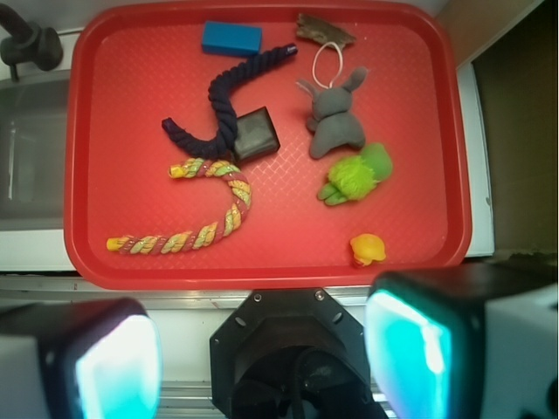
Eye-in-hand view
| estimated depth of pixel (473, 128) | 30.5 centimeters |
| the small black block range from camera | 27.0 centimeters |
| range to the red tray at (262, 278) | 27.3 centimeters |
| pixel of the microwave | not in this picture |
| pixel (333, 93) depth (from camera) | 25.7 centimeters |
